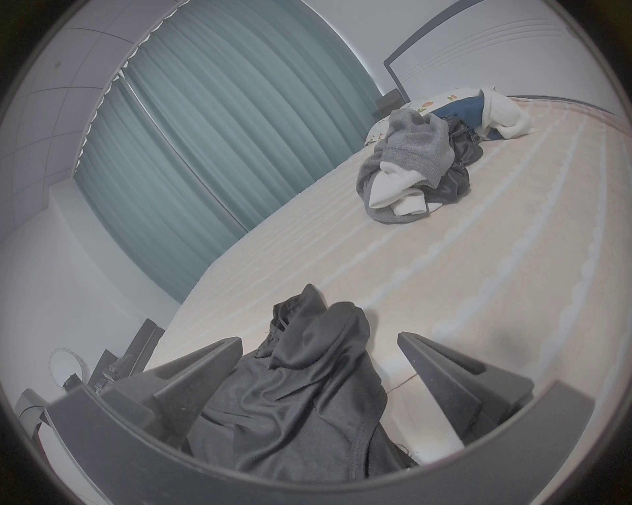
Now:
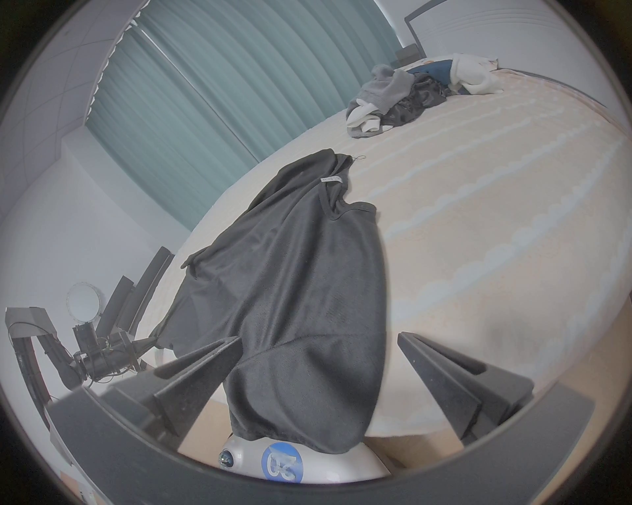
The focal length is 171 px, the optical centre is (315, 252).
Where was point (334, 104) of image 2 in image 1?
[321, 165]
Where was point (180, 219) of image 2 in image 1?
[167, 289]
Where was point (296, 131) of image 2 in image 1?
[284, 195]
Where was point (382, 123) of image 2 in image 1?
[428, 200]
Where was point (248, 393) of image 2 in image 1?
out of view
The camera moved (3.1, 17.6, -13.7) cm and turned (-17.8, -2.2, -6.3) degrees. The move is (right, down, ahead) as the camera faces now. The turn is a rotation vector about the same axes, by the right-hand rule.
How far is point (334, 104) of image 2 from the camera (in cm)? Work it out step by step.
Same point in image 1: (321, 165)
Lens distortion: too large to triangulate
Depth: about 117.5 cm
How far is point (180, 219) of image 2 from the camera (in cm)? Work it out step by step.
Same point in image 1: (167, 289)
Lens distortion: too large to triangulate
Depth: about 211.5 cm
